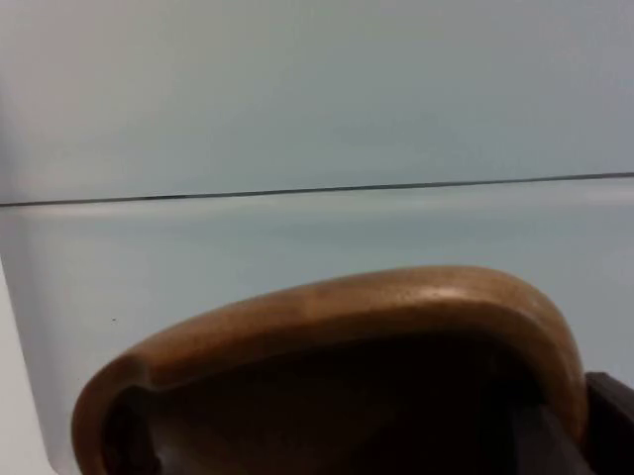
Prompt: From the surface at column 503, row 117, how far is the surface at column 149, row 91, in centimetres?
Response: 27 cm

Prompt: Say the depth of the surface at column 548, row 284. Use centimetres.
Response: 47 cm

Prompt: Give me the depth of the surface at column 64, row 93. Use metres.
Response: 0.50 m

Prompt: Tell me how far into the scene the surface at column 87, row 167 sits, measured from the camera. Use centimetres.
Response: 51 cm

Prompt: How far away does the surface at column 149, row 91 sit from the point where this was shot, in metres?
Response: 0.48 m

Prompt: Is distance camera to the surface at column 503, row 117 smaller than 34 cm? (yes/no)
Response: No

